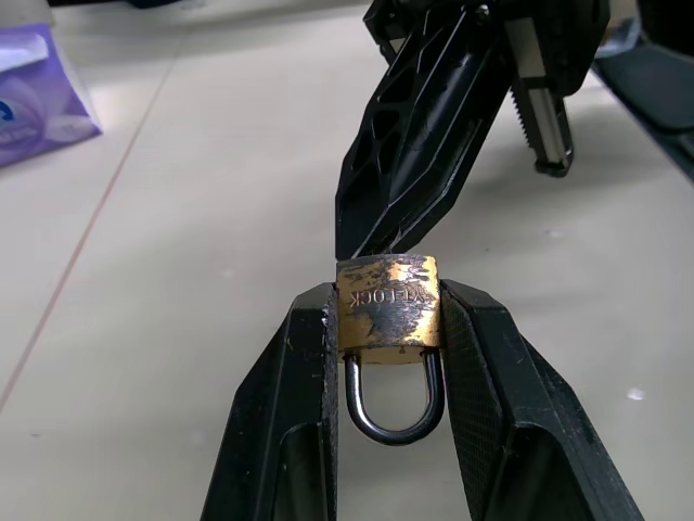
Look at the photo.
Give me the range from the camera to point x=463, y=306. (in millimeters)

81 mm

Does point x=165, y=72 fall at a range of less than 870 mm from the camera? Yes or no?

yes

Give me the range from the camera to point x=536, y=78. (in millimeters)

113 mm

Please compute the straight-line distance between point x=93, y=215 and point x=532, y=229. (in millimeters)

281 mm

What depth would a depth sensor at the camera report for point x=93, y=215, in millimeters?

287 mm

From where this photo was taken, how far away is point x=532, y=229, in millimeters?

240 mm

